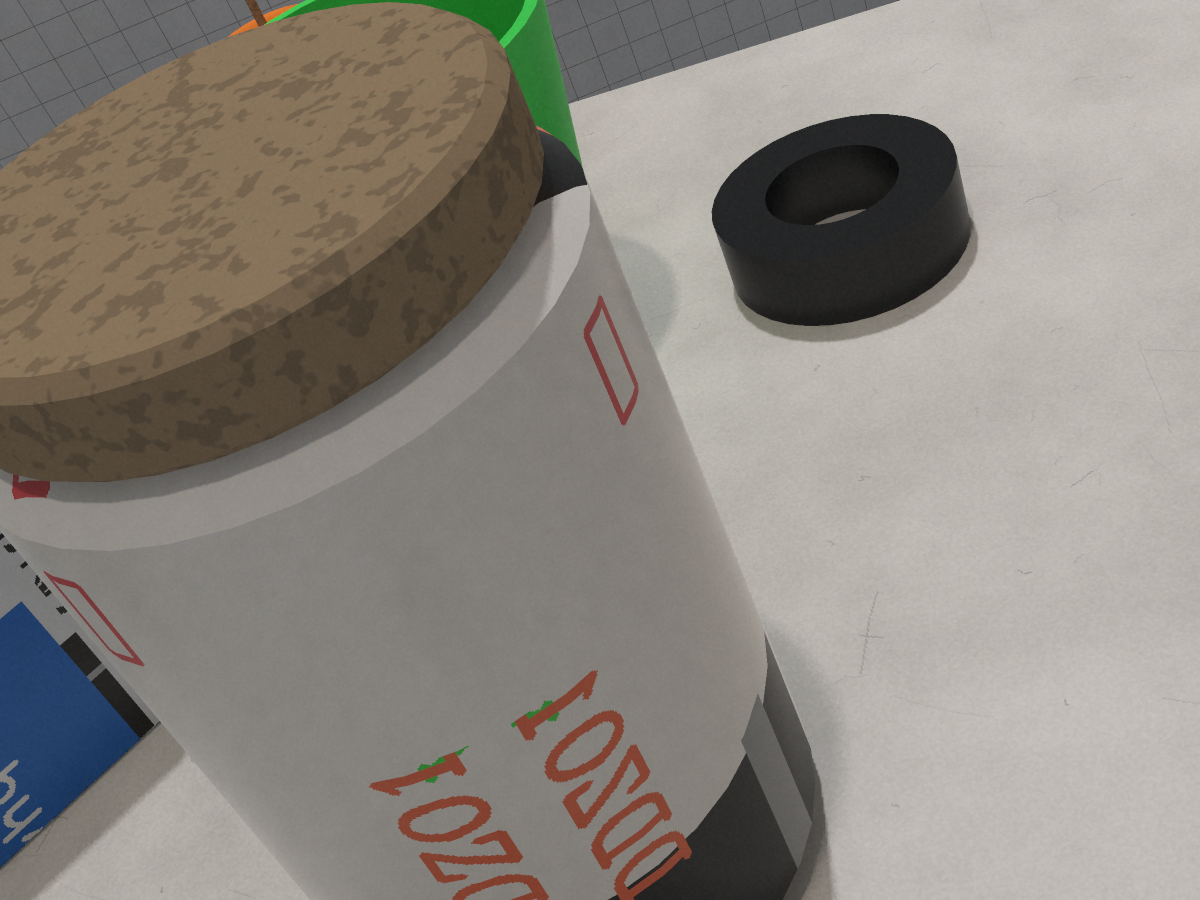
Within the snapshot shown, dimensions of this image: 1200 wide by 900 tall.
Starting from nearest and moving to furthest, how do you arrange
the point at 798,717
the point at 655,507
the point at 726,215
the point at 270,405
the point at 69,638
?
1. the point at 270,405
2. the point at 655,507
3. the point at 798,717
4. the point at 69,638
5. the point at 726,215

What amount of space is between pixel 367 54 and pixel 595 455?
0.057 metres

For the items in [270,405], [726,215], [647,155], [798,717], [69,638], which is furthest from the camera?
[647,155]

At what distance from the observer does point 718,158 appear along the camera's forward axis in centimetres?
41.3

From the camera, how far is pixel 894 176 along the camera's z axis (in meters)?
0.356

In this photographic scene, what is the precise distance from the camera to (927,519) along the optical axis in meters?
0.288

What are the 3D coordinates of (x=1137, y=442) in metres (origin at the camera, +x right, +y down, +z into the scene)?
(0.103, -0.001, 0.284)

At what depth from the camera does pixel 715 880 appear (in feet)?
0.707

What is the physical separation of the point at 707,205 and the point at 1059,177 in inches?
3.60

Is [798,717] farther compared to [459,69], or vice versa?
[798,717]

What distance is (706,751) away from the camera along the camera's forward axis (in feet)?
0.673

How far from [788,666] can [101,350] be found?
0.158 metres

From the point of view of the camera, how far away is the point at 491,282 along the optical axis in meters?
0.163

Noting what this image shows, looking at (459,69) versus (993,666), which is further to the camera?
(993,666)

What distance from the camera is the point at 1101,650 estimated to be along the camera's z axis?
0.252 m

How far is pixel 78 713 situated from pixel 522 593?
6.61 inches

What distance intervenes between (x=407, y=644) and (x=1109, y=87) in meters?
0.280

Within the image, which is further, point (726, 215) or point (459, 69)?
point (726, 215)

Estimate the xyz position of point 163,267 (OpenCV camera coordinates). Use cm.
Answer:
(-4.6, -1.9, 15.7)

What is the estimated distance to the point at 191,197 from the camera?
0.168m

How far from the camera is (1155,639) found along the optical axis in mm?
250

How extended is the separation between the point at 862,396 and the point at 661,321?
0.211 feet

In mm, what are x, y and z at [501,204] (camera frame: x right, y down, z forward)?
(-11, -27, 161)
